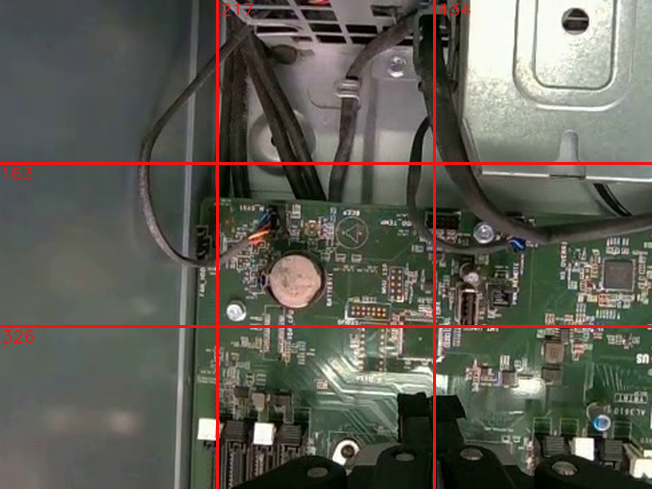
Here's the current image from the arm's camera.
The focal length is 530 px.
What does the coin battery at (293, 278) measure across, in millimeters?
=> Approx. 21 millimetres
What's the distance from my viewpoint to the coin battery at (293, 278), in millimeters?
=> Approx. 199 millimetres
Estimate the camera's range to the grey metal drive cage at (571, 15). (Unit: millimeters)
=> Approx. 120 millimetres
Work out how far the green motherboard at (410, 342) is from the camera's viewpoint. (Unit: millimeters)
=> Approx. 204 millimetres
